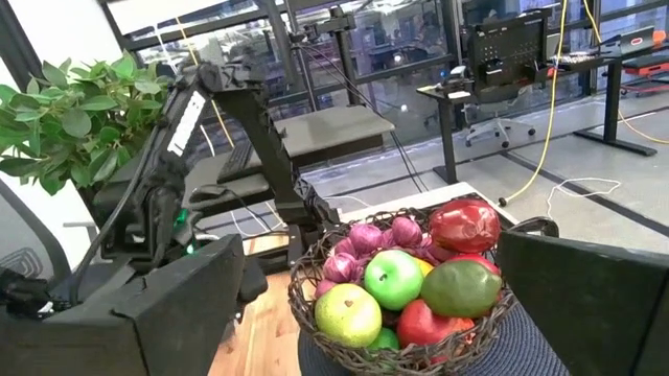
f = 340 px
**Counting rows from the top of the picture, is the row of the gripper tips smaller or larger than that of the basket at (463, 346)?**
Smaller

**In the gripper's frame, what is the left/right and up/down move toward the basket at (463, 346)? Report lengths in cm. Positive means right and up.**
(11.6, -21.9)

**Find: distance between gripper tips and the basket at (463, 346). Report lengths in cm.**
30.1

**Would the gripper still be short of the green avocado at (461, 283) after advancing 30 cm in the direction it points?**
No

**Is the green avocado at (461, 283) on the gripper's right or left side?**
right

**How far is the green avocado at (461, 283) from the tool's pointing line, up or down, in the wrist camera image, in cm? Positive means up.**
-16.2

